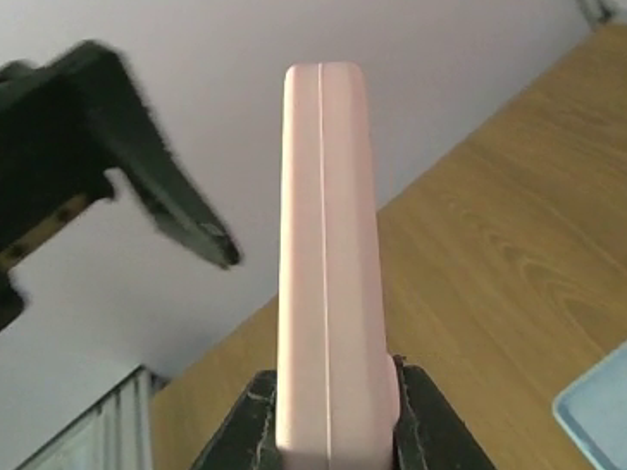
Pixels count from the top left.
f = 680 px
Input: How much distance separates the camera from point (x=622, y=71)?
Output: 68.3cm
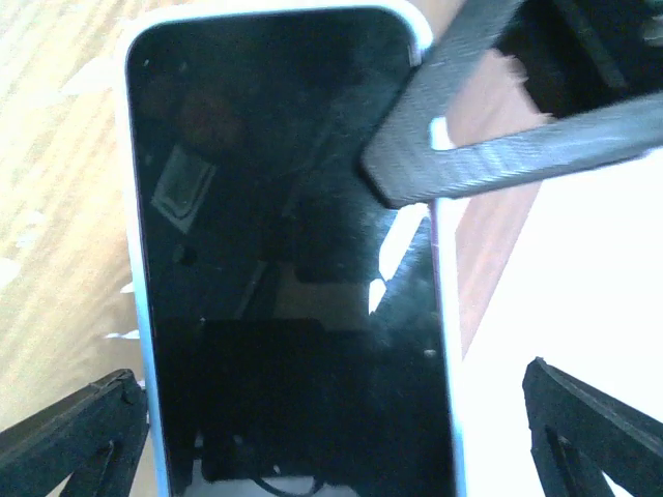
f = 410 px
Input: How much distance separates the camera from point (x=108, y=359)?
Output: 24.7cm
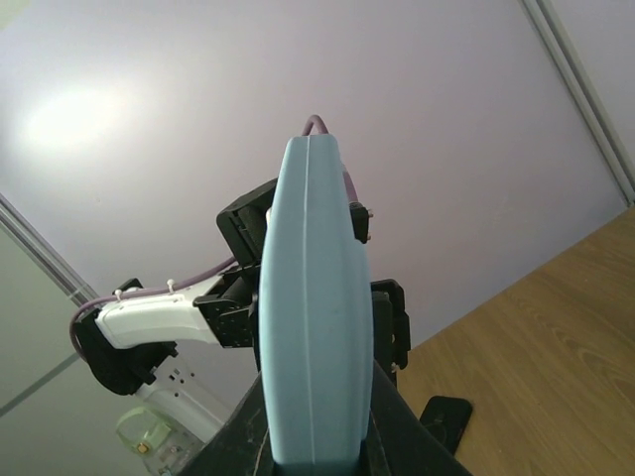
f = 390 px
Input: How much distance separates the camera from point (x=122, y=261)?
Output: 78.8cm
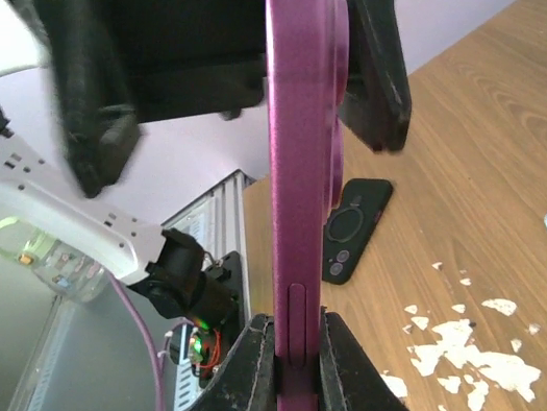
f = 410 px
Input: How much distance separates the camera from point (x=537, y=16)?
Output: 53.9cm
